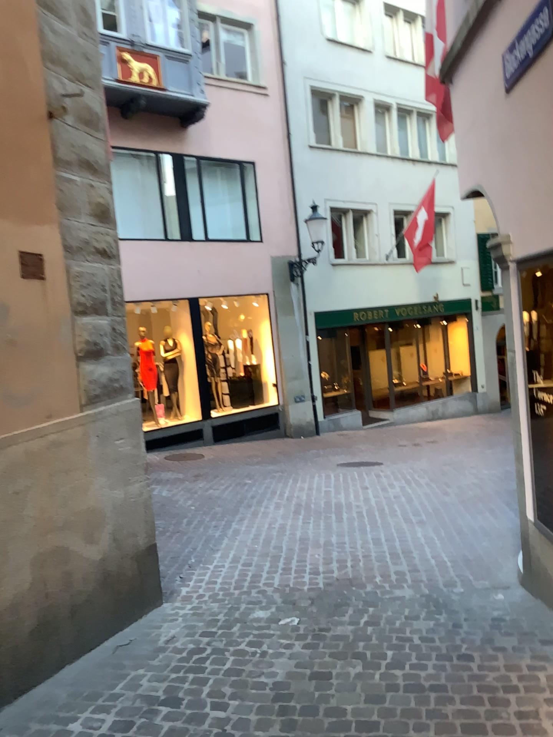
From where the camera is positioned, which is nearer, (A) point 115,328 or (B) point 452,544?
(A) point 115,328

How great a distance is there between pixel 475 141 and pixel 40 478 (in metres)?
3.43

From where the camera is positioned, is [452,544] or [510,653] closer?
[510,653]

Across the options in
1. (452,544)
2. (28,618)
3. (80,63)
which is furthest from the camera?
(452,544)

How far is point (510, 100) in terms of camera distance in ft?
10.9

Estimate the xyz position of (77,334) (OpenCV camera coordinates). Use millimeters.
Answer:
(-1123, -151, 3482)

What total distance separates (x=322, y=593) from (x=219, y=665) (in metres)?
1.07

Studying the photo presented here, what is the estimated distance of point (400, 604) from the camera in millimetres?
3717

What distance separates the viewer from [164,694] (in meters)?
2.84

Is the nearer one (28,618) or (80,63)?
(28,618)

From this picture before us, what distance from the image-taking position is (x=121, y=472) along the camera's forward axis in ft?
12.4

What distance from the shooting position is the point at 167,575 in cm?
453

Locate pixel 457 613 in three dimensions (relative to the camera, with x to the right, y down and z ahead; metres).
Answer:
(1.05, 1.46, 3.53)

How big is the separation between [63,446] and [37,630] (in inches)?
35.7

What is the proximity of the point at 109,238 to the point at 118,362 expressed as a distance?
0.78 meters

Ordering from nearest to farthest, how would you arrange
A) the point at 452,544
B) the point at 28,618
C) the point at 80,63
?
the point at 28,618, the point at 80,63, the point at 452,544

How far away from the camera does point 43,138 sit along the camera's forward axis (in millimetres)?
3229

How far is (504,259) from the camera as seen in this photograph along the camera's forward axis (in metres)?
3.66

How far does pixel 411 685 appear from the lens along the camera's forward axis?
2.73m

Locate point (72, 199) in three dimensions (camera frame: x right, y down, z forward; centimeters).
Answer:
(-116, -92, 349)

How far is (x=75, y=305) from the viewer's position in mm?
3465

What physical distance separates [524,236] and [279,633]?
261cm

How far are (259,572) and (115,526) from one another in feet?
4.08
